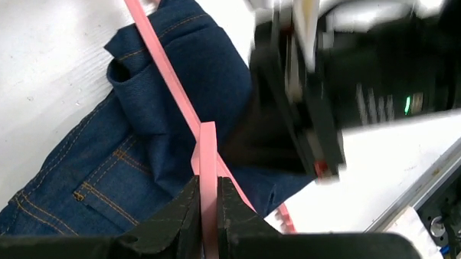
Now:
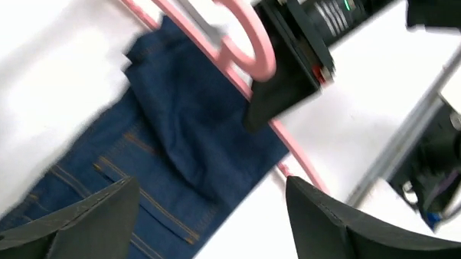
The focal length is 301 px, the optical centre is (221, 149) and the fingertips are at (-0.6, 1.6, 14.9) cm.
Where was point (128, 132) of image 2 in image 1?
[118, 149]
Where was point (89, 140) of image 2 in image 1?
[66, 160]
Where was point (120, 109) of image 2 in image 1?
[107, 118]
